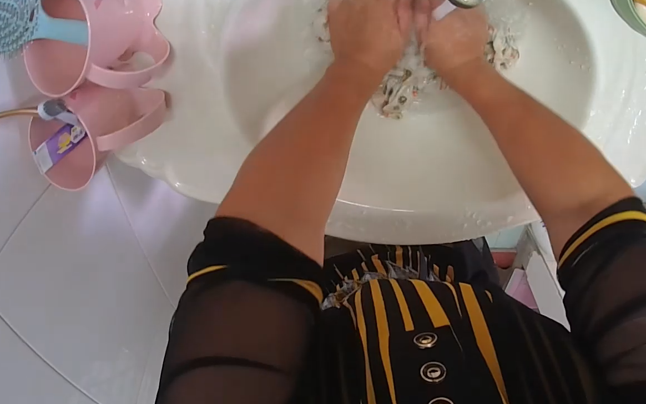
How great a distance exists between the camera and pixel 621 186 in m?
0.184

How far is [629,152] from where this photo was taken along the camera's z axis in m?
0.317

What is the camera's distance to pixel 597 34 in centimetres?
24.5

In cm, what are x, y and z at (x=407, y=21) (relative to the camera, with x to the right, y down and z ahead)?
(8.3, -19.8, 32.2)

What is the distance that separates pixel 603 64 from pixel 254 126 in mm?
404

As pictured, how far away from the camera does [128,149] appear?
0.362m

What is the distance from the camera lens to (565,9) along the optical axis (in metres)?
0.247

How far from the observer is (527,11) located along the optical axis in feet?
1.002

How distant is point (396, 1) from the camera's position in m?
0.313

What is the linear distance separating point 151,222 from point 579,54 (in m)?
0.639

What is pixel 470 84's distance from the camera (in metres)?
0.317

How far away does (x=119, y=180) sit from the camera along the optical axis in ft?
1.393

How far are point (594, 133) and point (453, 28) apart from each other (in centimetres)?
21.5

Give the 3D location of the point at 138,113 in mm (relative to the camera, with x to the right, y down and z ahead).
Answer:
(-194, -96, 310)

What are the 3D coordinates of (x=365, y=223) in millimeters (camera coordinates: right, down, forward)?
(50, 25, 402)
